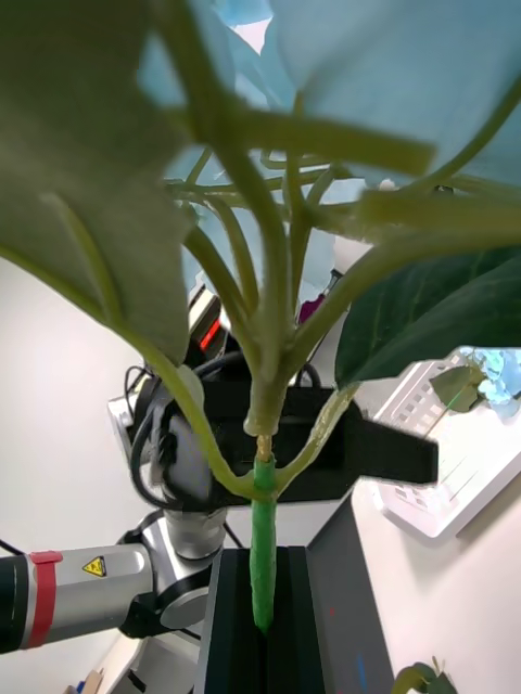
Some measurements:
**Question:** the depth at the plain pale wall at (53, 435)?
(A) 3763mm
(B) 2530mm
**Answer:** (B) 2530mm

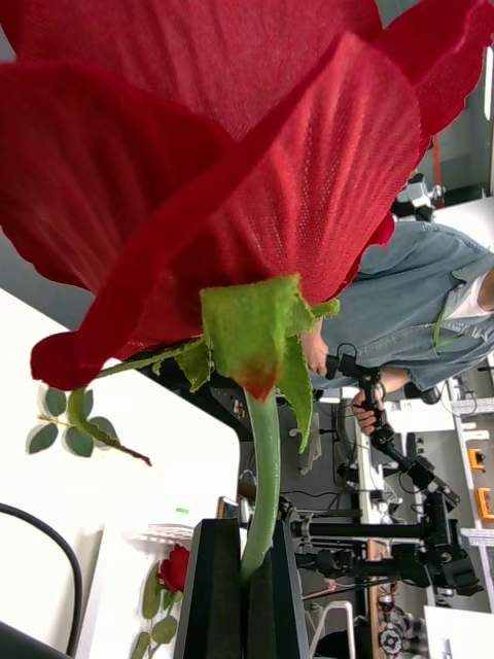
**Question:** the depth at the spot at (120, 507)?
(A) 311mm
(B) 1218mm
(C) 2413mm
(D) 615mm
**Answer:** (D) 615mm

